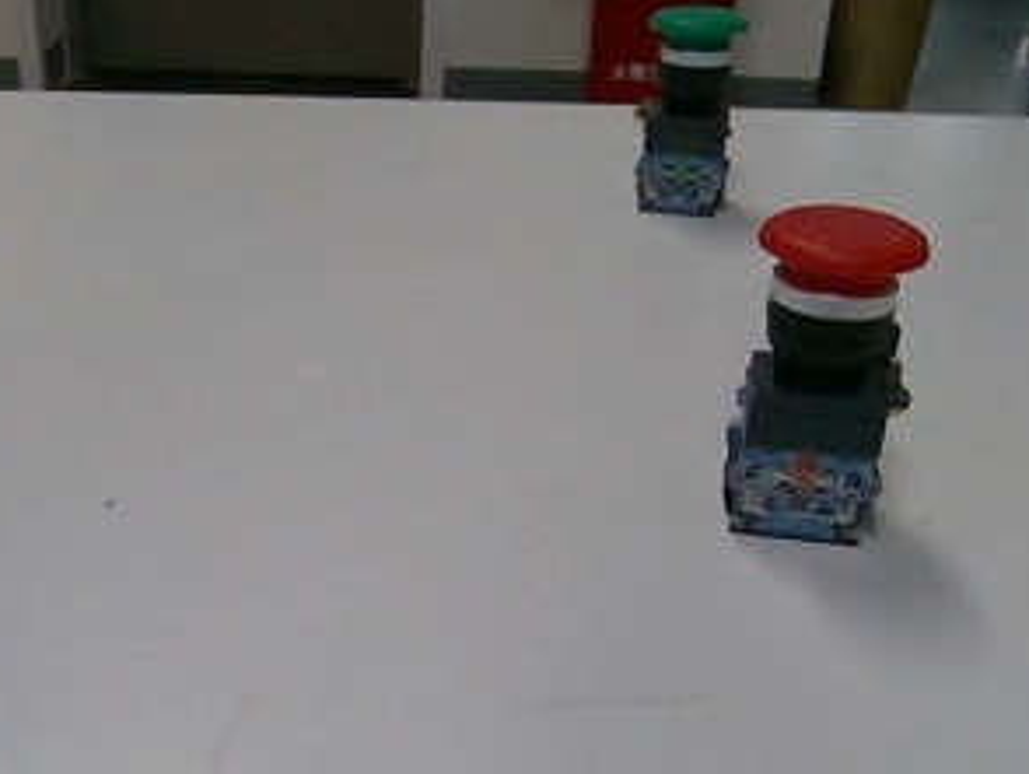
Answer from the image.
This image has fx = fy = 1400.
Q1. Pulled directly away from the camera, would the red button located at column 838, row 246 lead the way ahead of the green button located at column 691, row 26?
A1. no

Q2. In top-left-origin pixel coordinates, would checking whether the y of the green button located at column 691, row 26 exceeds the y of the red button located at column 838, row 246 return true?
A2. no

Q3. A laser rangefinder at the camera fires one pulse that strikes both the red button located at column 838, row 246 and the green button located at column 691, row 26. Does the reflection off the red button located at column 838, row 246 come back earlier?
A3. yes

